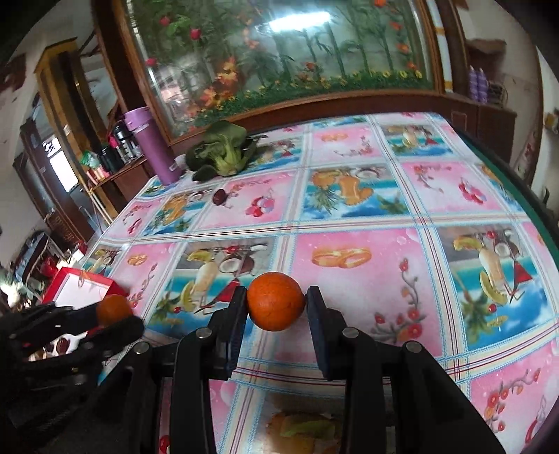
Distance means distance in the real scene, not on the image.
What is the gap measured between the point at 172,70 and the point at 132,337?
60.89 inches

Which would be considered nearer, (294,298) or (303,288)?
(294,298)

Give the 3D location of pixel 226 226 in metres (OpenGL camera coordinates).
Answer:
(-0.064, 0.012, -0.270)

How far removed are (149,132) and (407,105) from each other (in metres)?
1.23

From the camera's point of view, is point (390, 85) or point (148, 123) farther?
point (390, 85)

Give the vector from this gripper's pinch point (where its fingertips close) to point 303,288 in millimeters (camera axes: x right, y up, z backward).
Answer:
(21, -7, -45)

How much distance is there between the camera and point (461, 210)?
0.18m

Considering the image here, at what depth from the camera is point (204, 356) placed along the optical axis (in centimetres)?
6.8

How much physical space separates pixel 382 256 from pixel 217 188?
11.70 inches

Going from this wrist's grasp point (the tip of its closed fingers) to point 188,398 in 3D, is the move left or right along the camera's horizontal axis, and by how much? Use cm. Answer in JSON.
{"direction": "left", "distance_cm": 2.6}

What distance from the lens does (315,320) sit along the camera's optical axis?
0.09 meters

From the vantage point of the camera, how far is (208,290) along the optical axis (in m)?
0.20

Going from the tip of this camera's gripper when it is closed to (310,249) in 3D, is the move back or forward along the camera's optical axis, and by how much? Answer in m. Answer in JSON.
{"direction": "forward", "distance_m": 0.074}

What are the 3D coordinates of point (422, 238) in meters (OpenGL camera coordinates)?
(0.139, -0.002, -0.171)

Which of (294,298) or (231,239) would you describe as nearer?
(294,298)

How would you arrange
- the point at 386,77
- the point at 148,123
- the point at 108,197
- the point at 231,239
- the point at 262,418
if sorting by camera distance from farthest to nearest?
1. the point at 108,197
2. the point at 386,77
3. the point at 148,123
4. the point at 231,239
5. the point at 262,418

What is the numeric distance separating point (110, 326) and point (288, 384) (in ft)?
0.40

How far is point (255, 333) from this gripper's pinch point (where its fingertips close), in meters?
0.05

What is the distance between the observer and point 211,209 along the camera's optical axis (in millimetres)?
318

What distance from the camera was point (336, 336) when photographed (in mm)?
77

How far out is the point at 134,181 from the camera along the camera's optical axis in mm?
1322

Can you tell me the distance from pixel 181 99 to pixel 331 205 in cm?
142.0

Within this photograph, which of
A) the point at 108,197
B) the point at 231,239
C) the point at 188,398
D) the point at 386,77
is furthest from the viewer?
the point at 108,197

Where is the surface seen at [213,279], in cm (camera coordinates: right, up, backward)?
(-6.4, -4.5, -21.0)

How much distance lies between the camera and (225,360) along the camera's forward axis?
0.222 feet

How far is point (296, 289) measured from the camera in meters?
0.11

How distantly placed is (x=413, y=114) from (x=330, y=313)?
0.51 meters
